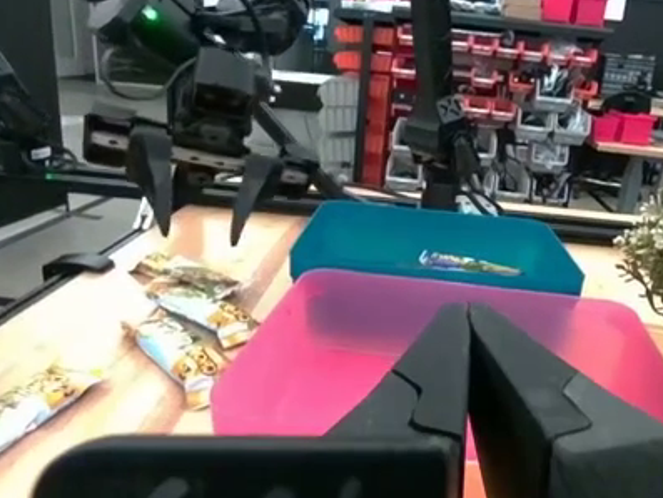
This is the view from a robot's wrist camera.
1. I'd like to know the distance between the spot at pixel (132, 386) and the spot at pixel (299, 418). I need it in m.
around 0.123 meters
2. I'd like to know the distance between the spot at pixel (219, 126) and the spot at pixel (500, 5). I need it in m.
around 2.051 meters
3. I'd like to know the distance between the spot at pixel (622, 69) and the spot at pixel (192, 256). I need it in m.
around 3.586 meters
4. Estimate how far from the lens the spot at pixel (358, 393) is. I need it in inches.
around 15.6 inches
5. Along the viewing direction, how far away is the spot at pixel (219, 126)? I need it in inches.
around 18.0 inches
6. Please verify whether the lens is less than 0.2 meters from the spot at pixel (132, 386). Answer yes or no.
no
